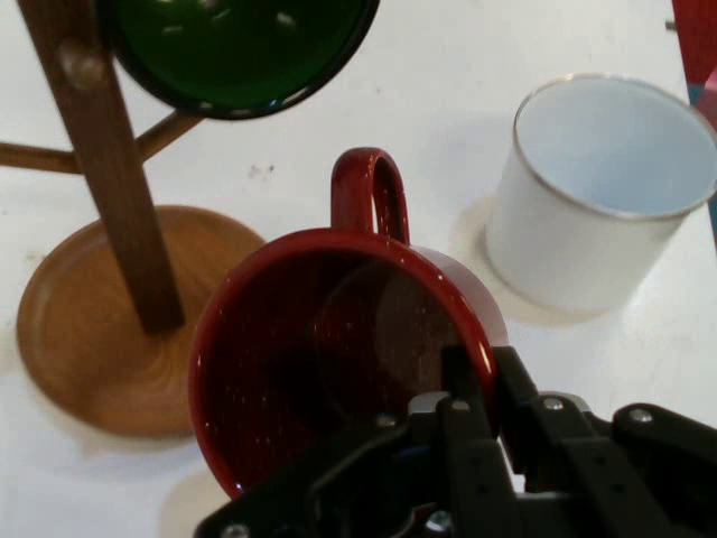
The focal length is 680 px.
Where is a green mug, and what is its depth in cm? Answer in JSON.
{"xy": [234, 44], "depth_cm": 22.7}
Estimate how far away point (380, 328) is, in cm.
24.4
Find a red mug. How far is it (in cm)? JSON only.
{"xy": [336, 335], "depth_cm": 24.6}
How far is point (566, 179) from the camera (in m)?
0.362
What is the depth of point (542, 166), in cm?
36.6
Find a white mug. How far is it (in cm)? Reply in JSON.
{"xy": [605, 189], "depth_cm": 35.4}
